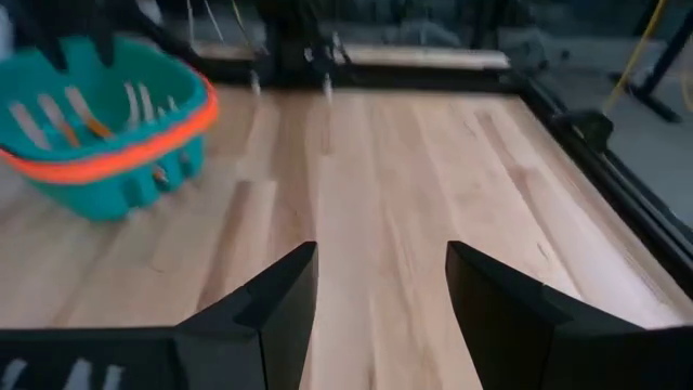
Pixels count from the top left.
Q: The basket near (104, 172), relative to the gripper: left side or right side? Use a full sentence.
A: Relative to my fingers, the basket near (104, 172) is on my left.
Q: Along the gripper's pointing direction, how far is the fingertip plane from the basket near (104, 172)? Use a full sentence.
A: Measured along the approach axis, the fingertips are short of the basket near (104, 172) by 5.6 inches.
